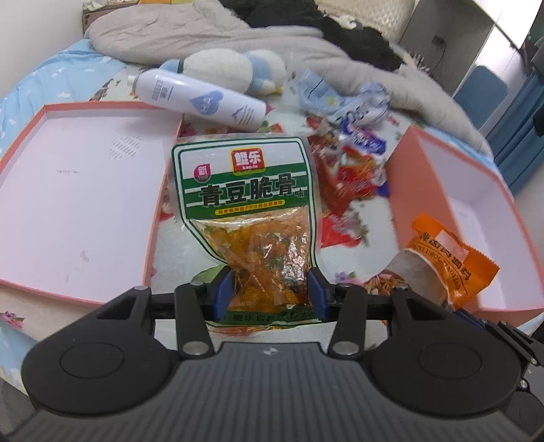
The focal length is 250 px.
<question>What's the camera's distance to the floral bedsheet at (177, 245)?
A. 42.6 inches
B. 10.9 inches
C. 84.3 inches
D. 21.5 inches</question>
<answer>B. 10.9 inches</answer>
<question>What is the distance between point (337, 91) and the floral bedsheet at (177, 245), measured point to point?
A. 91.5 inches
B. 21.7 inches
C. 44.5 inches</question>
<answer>B. 21.7 inches</answer>
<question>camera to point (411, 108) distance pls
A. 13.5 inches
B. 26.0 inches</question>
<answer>B. 26.0 inches</answer>
